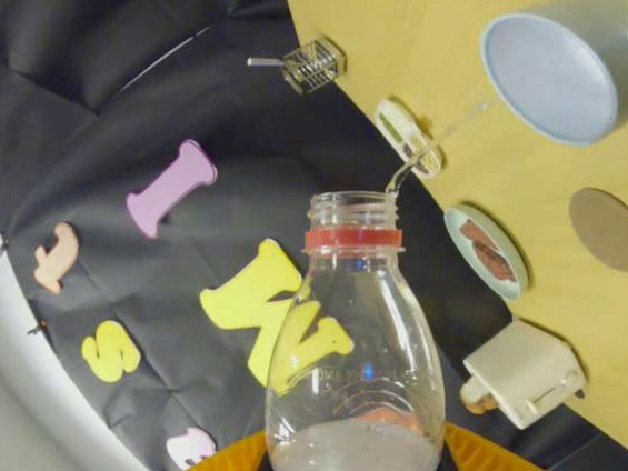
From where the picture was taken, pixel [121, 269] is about 0.954 m away.
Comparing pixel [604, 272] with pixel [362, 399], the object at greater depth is pixel [604, 272].
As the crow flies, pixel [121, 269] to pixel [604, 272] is 1.087 m.
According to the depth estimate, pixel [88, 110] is 0.889 m from the camera.
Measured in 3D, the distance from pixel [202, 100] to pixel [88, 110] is 0.389 m.
